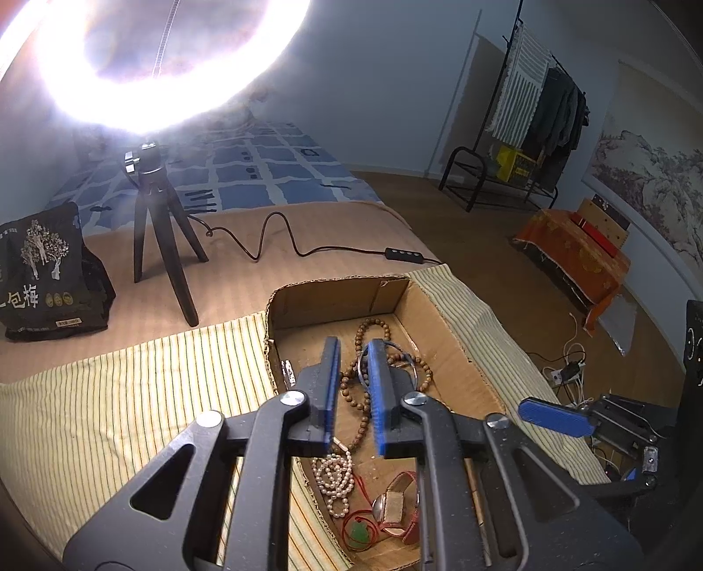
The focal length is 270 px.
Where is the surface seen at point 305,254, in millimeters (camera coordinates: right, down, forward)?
(-71, -34, 400)

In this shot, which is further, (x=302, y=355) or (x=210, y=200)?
(x=210, y=200)

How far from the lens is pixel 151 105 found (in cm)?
14.7

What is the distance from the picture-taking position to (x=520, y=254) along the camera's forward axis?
136.4 centimetres

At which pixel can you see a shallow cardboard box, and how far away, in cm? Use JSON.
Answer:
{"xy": [343, 299], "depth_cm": 29.1}

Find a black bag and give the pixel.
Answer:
(44, 272)

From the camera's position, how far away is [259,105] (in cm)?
80.6

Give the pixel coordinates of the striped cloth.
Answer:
(131, 395)

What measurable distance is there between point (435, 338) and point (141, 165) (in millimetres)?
347

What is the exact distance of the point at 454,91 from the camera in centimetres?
150.6

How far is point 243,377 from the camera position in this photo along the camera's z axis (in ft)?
0.770

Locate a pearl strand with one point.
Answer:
[335,478]

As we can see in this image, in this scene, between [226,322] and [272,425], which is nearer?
[272,425]

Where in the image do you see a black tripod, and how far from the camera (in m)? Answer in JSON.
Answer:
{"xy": [162, 229], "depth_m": 0.222}

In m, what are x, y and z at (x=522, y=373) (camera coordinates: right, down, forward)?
(0.240, 0.136, 0.310)

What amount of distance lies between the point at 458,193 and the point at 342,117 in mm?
924

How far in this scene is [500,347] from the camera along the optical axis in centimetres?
33.8

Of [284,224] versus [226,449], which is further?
[284,224]

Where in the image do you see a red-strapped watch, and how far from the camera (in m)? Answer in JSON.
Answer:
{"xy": [395, 504], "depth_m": 0.160}

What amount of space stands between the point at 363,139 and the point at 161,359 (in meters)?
1.693

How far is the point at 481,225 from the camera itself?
150.9 cm

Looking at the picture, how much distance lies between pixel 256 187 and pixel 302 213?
17.2 centimetres

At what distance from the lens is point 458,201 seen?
172.7cm
